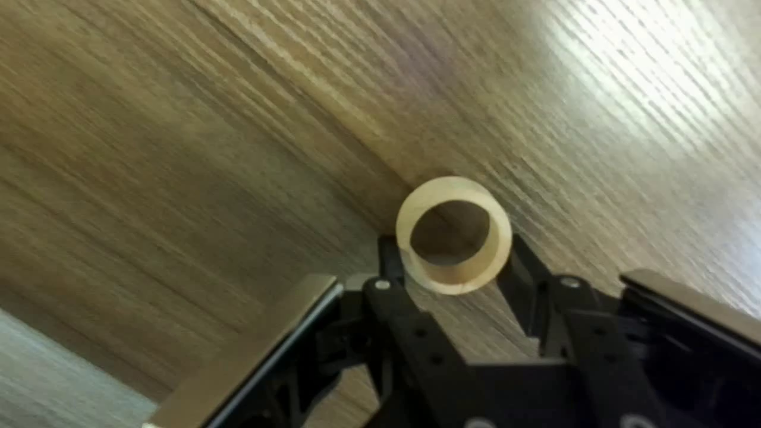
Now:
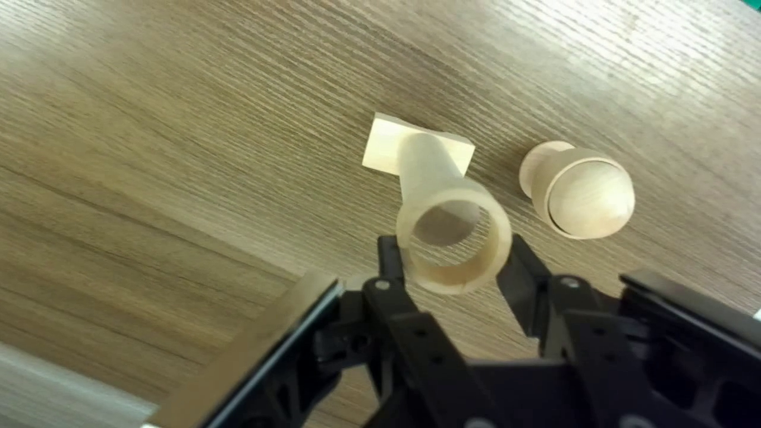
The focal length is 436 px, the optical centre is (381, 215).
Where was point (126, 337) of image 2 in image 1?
out of view
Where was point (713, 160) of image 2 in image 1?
out of view
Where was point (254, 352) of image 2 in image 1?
on the gripper
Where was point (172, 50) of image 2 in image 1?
out of view
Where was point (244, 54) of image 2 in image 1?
out of view
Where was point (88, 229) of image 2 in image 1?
out of view
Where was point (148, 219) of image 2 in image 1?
out of view
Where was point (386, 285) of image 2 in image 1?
on the gripper
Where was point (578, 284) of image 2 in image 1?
on the gripper
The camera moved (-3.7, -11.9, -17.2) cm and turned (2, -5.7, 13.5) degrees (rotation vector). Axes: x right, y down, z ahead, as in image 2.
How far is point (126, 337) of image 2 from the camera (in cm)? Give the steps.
Same point in image 1: out of view, so can't triangulate
Depth by eye: about 34.7 cm
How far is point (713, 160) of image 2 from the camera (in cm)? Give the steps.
Same point in image 1: out of view, so can't triangulate
Depth by eye: about 28.2 cm
